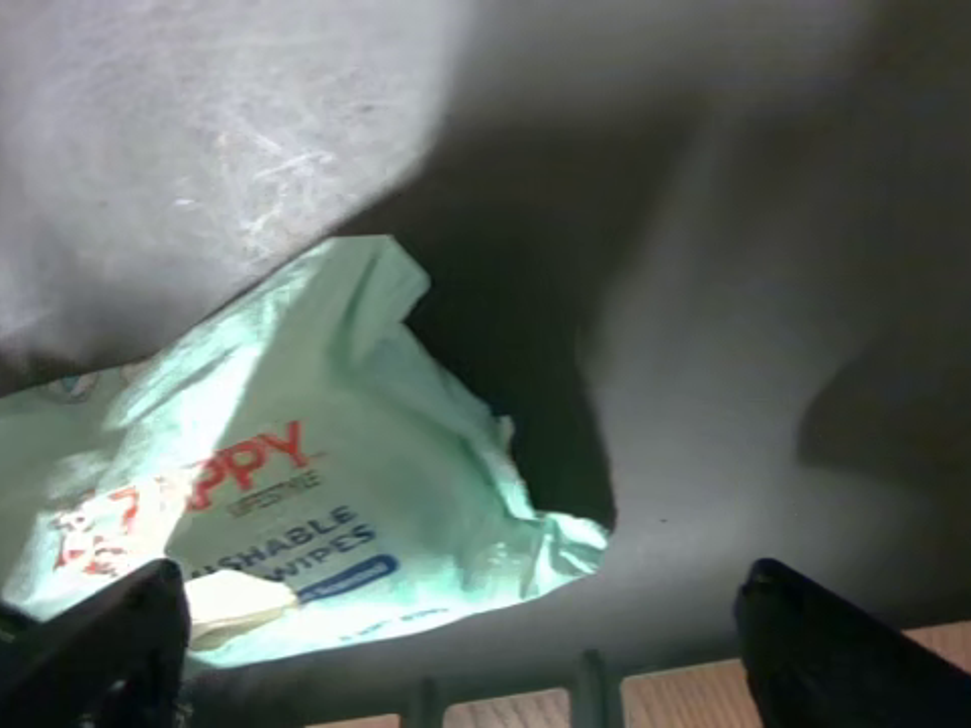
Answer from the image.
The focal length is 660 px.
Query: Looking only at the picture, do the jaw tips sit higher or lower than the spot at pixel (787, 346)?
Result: Lower
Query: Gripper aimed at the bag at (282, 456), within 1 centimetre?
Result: No
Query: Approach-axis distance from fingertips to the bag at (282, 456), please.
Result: Around 8 millimetres
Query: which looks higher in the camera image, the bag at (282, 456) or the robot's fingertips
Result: The bag at (282, 456)
